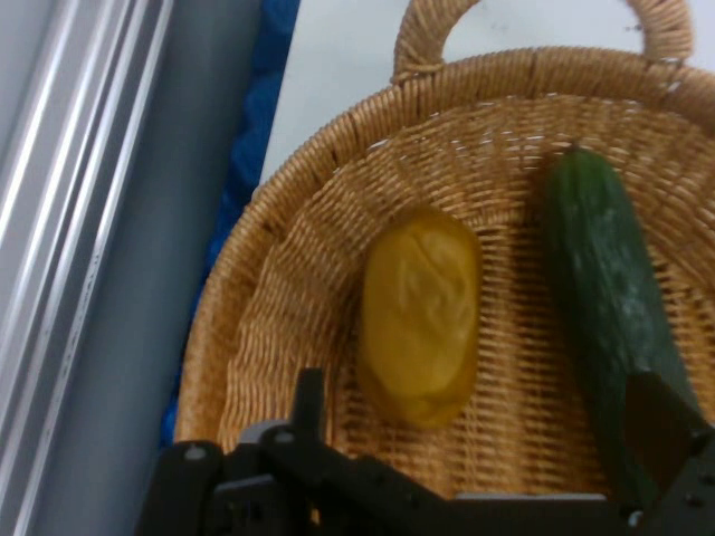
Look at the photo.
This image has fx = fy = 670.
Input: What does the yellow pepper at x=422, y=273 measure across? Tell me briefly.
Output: Close to 4.5 cm.
